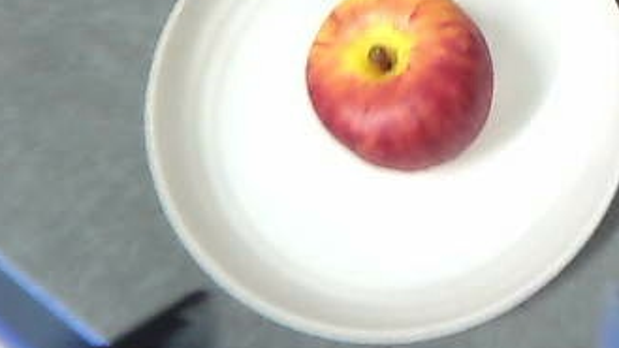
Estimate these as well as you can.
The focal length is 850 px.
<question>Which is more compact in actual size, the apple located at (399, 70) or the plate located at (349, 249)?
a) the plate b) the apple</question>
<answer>b</answer>
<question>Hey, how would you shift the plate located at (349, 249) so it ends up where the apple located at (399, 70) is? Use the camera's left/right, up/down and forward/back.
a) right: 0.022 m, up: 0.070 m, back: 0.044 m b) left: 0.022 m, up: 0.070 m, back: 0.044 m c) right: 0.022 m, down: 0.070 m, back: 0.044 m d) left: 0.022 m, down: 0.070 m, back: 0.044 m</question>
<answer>a</answer>
